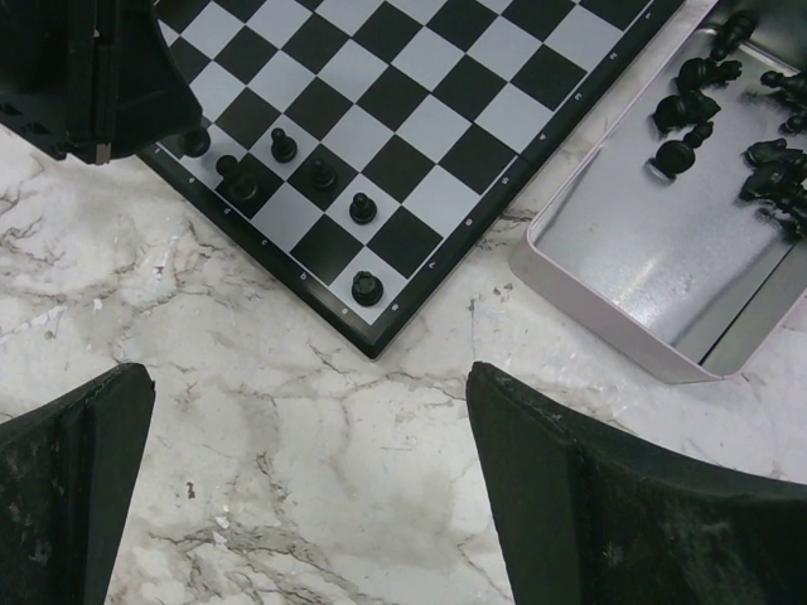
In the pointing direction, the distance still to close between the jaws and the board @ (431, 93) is 9 inches.
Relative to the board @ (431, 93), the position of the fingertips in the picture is lower.
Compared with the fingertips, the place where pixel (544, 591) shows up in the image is lower.
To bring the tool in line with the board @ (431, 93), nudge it right.
